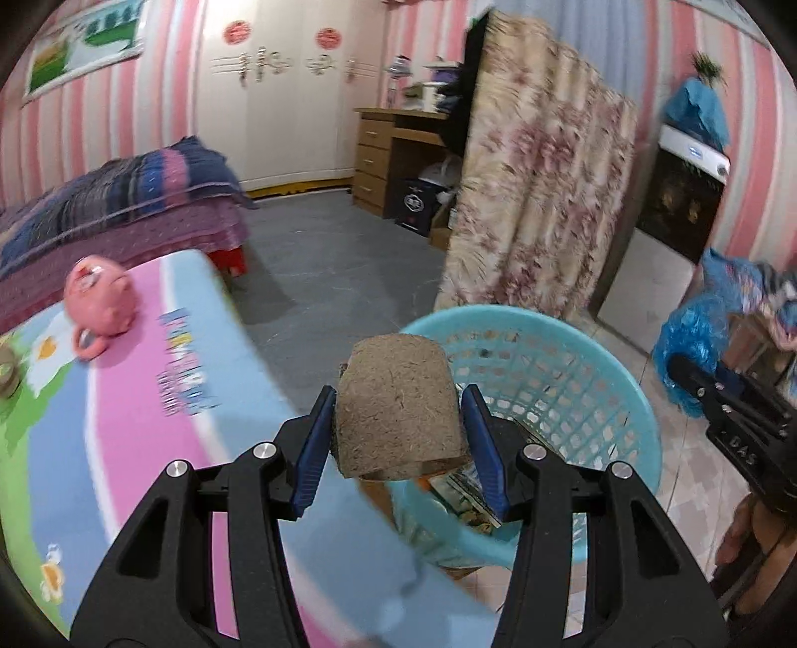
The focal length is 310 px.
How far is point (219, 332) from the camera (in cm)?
24.8
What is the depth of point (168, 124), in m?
1.674
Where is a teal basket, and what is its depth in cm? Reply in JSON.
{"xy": [535, 368], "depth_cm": 31.9}
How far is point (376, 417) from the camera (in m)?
0.103
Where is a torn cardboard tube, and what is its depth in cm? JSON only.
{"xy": [397, 405], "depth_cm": 10.5}
